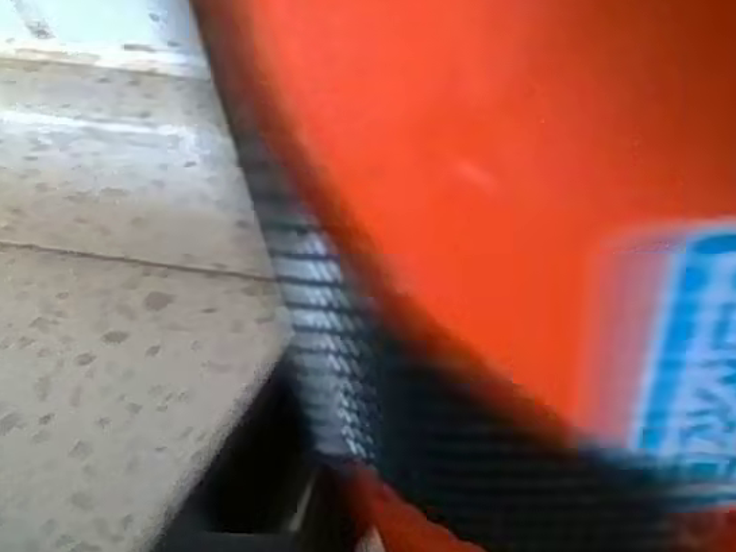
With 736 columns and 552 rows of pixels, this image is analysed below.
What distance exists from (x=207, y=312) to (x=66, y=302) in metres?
0.030

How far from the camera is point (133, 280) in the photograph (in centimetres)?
19.6

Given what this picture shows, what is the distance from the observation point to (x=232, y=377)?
7.05 inches

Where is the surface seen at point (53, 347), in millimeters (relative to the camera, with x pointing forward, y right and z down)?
(188, -62, 15)

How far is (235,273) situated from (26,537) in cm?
6.4

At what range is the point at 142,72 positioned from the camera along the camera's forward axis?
178mm

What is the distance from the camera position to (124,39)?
0.176 meters

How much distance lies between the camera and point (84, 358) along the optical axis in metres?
0.186

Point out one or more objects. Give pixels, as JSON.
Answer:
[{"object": "orange soap bottle", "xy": [526, 91]}]

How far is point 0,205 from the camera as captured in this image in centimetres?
19.6

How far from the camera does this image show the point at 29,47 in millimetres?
182

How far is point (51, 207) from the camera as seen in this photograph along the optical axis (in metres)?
0.193

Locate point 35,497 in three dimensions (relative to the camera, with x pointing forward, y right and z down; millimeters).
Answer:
(169, -59, 41)
